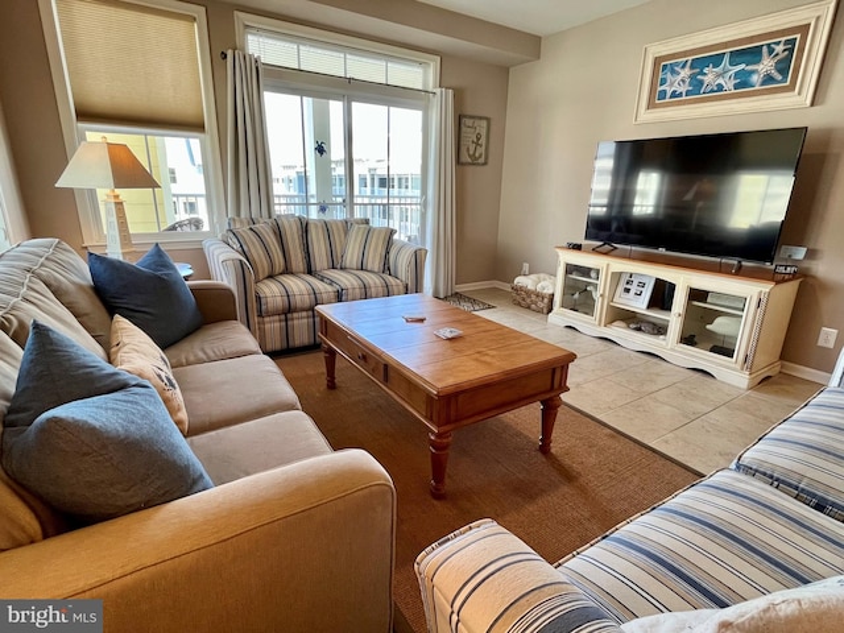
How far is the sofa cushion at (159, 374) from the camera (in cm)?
126.3
